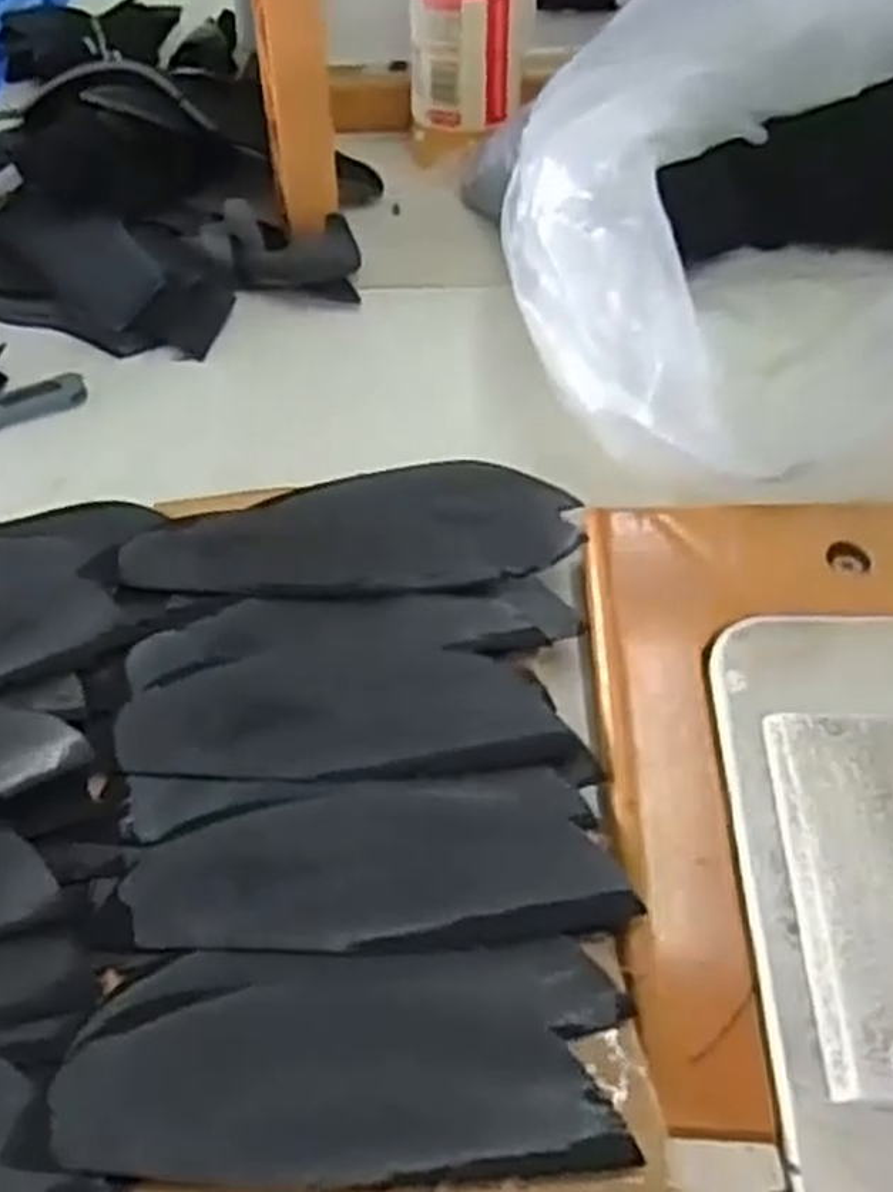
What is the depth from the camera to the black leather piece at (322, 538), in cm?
42.6
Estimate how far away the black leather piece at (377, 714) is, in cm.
36.3
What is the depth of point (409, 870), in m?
0.315
